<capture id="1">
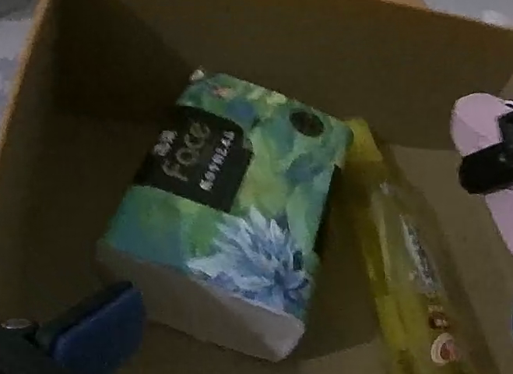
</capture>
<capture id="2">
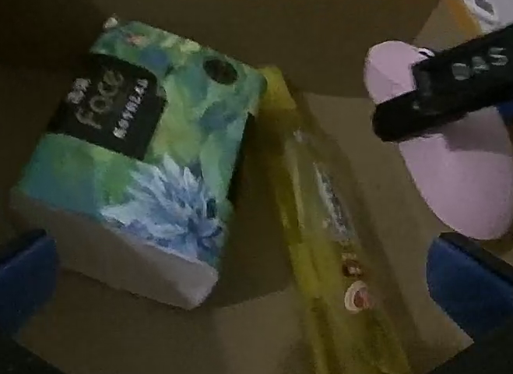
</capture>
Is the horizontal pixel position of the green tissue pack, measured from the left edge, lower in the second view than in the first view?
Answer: yes
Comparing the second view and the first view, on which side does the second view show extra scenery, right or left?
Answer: right
